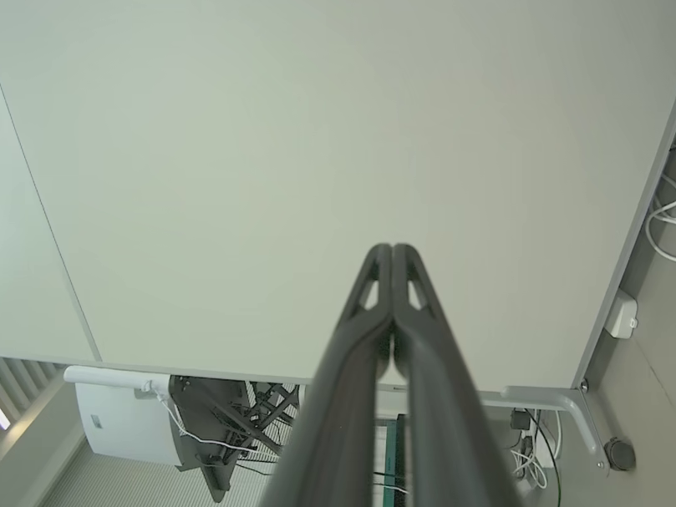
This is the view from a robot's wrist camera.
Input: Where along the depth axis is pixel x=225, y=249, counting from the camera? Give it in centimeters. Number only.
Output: 87.2
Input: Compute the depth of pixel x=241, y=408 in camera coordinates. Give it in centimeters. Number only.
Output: 132.1
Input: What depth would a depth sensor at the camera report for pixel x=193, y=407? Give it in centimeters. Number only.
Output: 120.9
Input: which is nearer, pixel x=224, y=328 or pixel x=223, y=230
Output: pixel x=223, y=230
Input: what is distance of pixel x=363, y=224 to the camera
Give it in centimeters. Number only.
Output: 79.2
